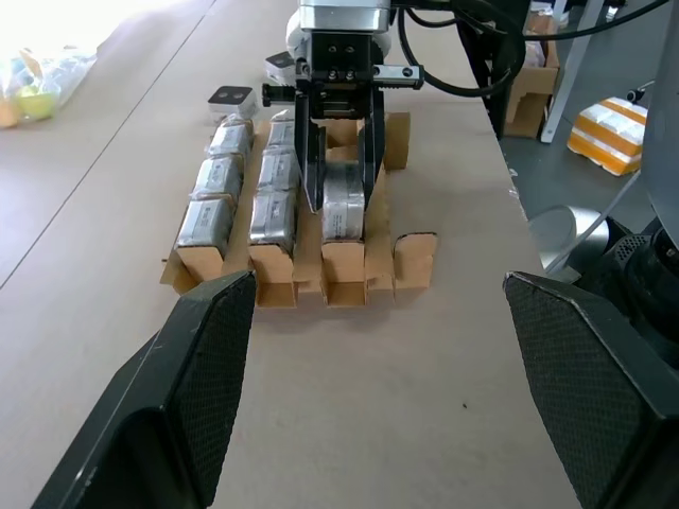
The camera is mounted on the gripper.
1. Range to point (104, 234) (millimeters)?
335
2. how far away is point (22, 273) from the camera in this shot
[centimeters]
31.1
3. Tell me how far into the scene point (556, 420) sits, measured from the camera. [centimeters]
7.9
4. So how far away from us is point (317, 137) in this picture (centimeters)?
26.7
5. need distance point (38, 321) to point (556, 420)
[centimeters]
31.8
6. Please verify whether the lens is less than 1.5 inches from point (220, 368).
No.
